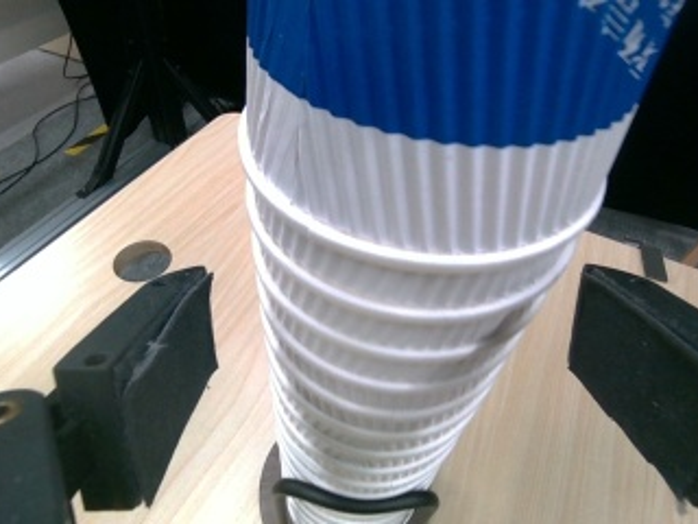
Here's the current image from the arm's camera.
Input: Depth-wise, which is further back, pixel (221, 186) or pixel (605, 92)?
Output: Pixel (221, 186) is more distant.
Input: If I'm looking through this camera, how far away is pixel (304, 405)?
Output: Maybe 13.7 centimetres.
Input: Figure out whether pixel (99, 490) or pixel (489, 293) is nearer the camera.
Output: Should be pixel (99, 490).
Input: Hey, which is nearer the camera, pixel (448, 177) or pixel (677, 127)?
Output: Pixel (448, 177) is closest.
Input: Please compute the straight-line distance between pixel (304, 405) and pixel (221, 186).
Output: My estimate is 39.5 centimetres.
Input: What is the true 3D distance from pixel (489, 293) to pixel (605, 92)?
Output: They're about 4.0 centimetres apart.
